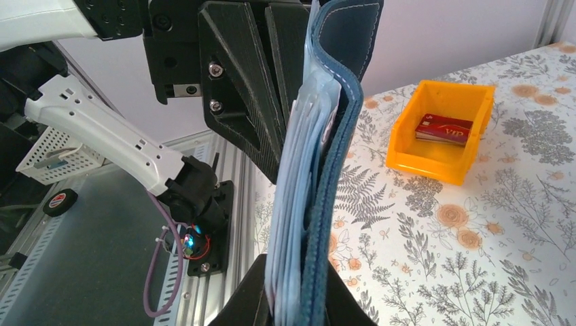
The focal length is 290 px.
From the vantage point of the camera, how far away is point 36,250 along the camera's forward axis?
65.3 cm

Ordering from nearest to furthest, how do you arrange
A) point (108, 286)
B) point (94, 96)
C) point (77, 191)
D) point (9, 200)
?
point (94, 96) → point (108, 286) → point (77, 191) → point (9, 200)

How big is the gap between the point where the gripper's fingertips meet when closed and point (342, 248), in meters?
0.374

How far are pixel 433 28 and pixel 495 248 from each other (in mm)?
469

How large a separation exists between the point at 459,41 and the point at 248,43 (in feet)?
2.288

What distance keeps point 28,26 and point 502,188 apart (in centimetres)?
61.9

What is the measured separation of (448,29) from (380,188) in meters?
0.401

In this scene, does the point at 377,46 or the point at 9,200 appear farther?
the point at 9,200

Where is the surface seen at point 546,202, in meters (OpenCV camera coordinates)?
(0.361, 0.052, 0.405)

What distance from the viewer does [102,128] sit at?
386mm

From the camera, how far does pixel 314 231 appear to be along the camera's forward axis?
0.064m

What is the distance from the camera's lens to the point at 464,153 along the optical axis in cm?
42.5

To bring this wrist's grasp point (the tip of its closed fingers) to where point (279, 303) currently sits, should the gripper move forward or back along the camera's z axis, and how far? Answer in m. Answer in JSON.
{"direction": "back", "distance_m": 0.035}

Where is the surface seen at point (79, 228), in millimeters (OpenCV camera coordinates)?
(-479, 144, 661)

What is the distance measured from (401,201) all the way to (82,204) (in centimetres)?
74.5

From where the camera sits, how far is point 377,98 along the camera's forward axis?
0.670 metres

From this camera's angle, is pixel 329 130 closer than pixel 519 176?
Yes

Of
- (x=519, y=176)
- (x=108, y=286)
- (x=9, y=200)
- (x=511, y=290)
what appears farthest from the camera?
(x=9, y=200)

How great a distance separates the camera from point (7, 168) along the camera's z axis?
5.319 ft

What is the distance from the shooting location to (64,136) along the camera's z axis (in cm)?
92.8

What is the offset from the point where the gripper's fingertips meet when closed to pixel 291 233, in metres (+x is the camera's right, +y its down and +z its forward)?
(-0.002, -0.019, -0.030)

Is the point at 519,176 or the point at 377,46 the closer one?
the point at 519,176

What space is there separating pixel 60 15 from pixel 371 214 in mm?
459

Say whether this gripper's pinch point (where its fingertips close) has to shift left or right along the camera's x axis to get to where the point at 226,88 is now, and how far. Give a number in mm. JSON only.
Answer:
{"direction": "left", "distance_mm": 33}

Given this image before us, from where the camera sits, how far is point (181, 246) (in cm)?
50.6

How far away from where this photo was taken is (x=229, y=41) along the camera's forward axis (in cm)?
11.5

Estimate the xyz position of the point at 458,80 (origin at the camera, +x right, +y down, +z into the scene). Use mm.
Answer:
(368, -186, 631)
